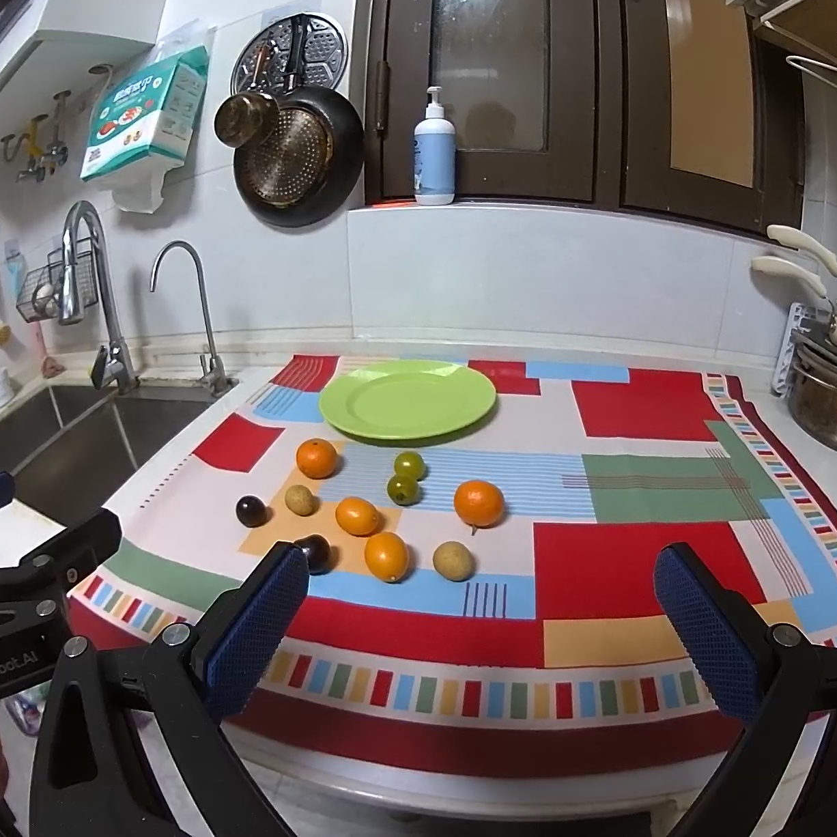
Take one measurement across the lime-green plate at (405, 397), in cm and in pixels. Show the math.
Real span ≈ 22.0 cm
Edges: (319, 400), (495, 400)
Span in the image = 495 - 319 = 176 px
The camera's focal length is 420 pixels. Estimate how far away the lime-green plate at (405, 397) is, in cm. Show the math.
Depth = focal length · real span / span in the image = 420 · 22.0 / 176 = 52.5 cm
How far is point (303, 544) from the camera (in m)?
0.277
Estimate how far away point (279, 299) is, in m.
0.618
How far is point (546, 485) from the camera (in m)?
0.391
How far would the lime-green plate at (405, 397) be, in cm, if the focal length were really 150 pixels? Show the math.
Depth = focal length · real span / span in the image = 150 · 22.0 / 176 = 18.8 cm
